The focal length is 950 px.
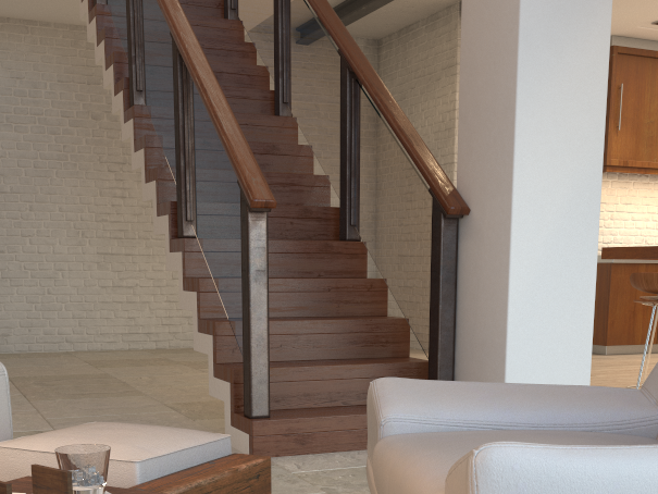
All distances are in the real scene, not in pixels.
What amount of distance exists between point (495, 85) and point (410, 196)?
2.40 ft

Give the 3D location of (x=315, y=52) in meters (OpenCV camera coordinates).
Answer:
(-0.07, -1.06, 5.73)

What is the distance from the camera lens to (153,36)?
546 centimetres

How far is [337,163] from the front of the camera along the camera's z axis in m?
5.43

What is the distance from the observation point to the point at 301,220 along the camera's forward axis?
5320mm

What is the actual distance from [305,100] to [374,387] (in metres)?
3.84

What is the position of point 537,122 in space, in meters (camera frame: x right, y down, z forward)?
(0.84, -0.49, 4.01)

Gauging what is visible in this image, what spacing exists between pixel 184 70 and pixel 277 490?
2.36 m

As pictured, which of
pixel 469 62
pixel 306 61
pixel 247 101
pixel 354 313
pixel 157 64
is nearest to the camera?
pixel 469 62

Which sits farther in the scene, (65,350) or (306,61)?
(65,350)

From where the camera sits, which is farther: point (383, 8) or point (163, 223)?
point (383, 8)

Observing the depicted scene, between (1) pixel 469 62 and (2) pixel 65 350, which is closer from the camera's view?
(1) pixel 469 62

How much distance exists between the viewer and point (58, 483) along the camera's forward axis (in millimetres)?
1451

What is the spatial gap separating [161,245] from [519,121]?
5.86 m

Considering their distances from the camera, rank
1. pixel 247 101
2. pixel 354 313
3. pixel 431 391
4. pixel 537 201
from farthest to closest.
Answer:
pixel 247 101, pixel 354 313, pixel 537 201, pixel 431 391

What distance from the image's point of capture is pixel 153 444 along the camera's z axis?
198 cm

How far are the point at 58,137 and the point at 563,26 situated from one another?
5958 millimetres

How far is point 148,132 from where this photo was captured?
577cm

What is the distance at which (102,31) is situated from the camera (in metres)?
6.51

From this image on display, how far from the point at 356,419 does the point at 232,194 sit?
1.10 m

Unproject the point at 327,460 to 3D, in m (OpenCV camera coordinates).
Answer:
(-0.01, 0.87, 3.83)

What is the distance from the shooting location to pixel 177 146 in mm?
4910

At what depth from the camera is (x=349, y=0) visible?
8.80 m
